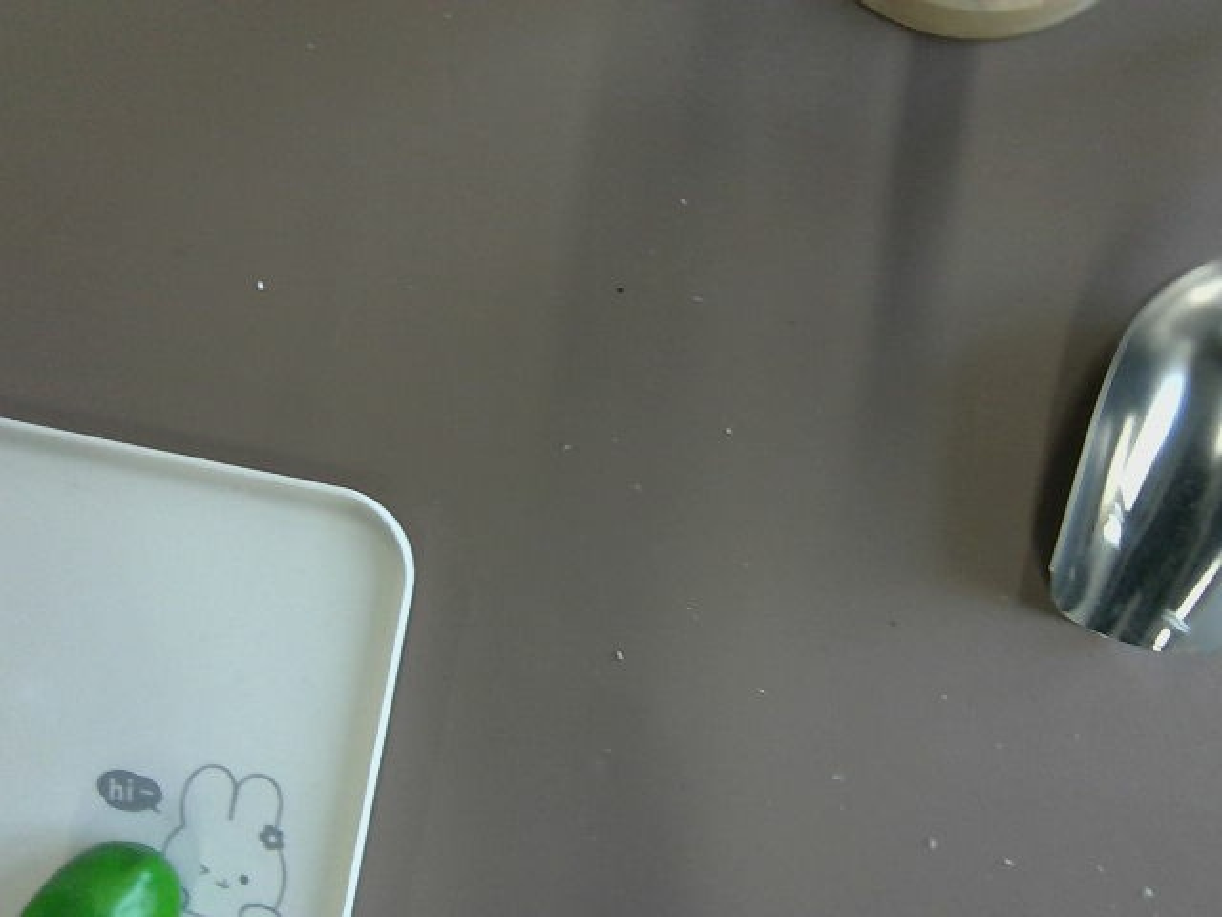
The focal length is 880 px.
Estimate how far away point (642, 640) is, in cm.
35.2
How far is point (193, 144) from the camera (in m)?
0.37
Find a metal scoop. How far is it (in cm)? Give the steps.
Pixel: (1135, 568)
Endpoints: (1136, 319), (1136, 642)
Size in the image = 642 − 319 = 323 px
Actual size ≈ 11.8 cm
Distance from the camera = focal length × actual size / size in the image = 880 × 11.8 / 323 = 32.1 cm
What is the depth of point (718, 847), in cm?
34.7
